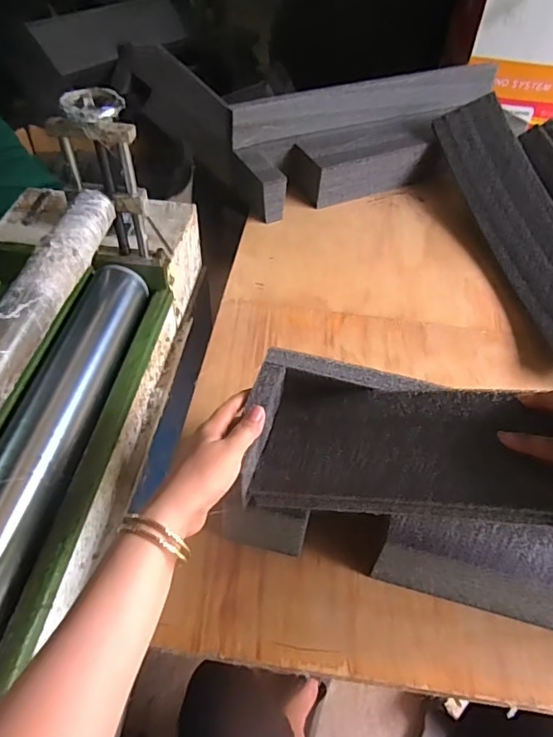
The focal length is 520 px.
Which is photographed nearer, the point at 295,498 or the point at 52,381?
the point at 295,498

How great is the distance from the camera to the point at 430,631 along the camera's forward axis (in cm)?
51.3

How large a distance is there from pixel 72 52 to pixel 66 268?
1222 mm

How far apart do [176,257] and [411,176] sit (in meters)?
0.54

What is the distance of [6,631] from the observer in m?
0.46

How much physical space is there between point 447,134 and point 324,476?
2.556 feet

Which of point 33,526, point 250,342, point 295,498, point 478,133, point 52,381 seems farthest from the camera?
point 478,133

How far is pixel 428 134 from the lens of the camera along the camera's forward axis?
100.4 cm

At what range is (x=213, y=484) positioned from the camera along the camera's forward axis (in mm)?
422

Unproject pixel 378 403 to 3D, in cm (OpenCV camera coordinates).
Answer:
(9.7, 3.3, 49.6)

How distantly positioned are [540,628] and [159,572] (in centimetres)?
37.9

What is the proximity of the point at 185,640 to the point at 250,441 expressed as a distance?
20.8 cm

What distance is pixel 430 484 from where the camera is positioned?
0.43 metres

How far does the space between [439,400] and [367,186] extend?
0.65m

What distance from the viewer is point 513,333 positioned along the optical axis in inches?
30.95

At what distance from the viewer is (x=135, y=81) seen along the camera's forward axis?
61.63 inches

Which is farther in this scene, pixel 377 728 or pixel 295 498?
pixel 377 728

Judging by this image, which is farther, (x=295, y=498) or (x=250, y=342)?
(x=250, y=342)

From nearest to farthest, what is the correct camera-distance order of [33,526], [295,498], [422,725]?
[295,498] → [33,526] → [422,725]

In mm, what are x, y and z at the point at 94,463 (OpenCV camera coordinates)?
(-199, 103, 575)

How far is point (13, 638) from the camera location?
457 millimetres

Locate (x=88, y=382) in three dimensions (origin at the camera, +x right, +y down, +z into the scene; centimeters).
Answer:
(-22.3, 1.6, 62.1)

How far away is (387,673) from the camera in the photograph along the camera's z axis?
491mm
